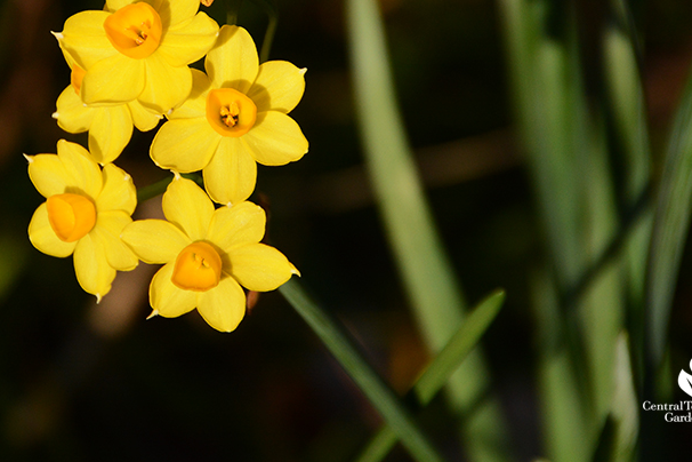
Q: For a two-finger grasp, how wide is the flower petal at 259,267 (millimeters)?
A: 10
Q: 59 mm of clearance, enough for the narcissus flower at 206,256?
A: yes
